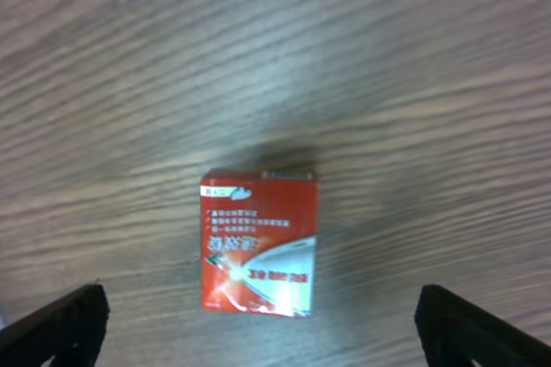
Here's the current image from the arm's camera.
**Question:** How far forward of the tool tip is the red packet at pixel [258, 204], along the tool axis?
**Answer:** Around 9 cm

